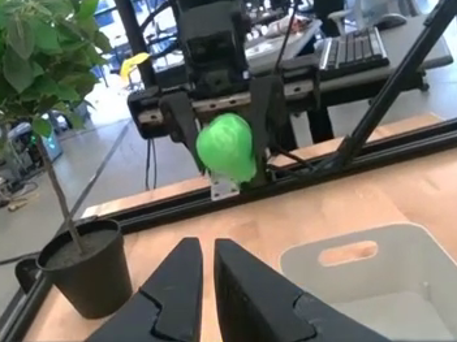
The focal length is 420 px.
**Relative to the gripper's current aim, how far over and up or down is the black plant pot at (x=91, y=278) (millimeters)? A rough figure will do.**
111 to the left, then 232 down

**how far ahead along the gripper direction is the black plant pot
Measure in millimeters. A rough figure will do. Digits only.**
360

